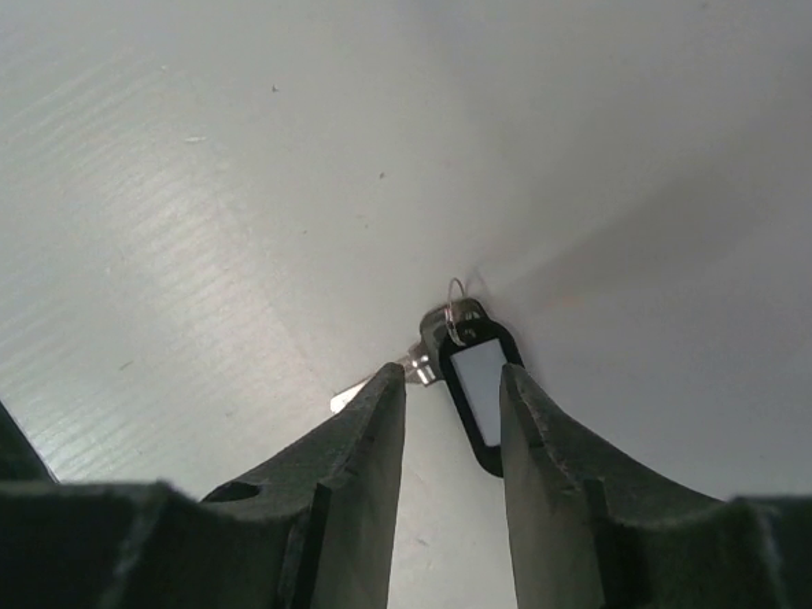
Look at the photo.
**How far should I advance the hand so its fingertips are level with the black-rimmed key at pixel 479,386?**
8 mm

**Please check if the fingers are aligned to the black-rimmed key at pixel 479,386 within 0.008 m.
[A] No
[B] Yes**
A

